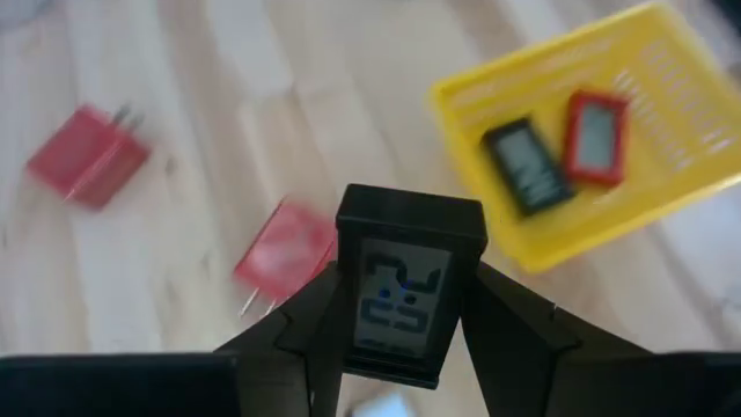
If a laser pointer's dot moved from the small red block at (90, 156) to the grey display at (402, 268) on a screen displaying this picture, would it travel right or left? Right
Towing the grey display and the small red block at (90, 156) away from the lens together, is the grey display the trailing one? Yes
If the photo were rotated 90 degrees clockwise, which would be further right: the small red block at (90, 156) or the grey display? The small red block
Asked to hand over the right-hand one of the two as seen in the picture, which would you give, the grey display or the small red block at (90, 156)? The grey display
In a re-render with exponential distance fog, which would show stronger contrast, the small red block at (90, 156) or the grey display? The grey display
